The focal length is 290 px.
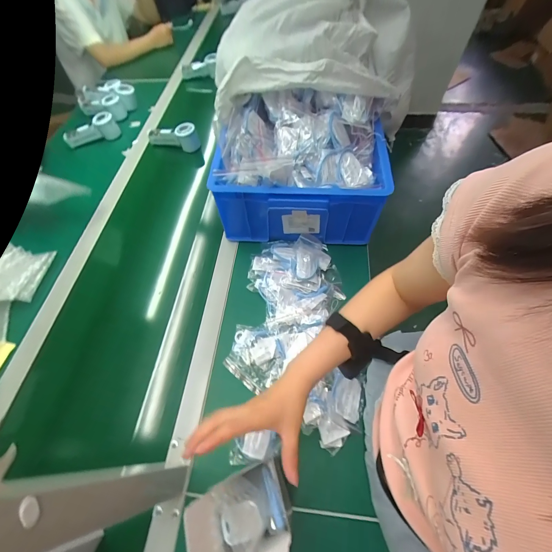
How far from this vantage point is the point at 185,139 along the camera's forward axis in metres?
0.816

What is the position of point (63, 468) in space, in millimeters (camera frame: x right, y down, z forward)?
(-525, 476, 705)

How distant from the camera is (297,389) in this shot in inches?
13.59

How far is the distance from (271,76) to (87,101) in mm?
751

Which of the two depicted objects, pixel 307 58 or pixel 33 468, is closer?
pixel 307 58

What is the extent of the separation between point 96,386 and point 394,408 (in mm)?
882

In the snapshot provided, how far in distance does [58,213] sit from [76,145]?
0.231 metres

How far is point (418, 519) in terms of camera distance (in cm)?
27.6

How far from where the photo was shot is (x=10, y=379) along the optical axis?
54.2cm

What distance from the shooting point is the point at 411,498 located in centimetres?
28.1

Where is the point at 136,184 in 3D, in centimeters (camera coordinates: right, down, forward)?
(-41.9, -27.5, 85.6)

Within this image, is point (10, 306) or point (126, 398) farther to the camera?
point (126, 398)

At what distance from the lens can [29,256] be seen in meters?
0.618

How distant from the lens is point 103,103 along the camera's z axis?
88.3 centimetres

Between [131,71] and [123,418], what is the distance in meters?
1.377

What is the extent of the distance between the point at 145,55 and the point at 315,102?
1.066 m

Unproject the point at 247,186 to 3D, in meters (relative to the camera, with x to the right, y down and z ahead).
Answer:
(-0.053, -0.167, 0.530)

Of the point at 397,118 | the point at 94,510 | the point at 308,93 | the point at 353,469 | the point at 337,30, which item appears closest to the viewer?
the point at 94,510

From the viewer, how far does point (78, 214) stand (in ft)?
2.670

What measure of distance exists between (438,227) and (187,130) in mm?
768

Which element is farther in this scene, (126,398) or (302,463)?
(126,398)

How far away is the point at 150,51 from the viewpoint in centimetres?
120.5

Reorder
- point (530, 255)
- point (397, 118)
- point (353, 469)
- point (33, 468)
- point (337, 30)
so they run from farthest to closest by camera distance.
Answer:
point (397, 118) → point (33, 468) → point (337, 30) → point (353, 469) → point (530, 255)
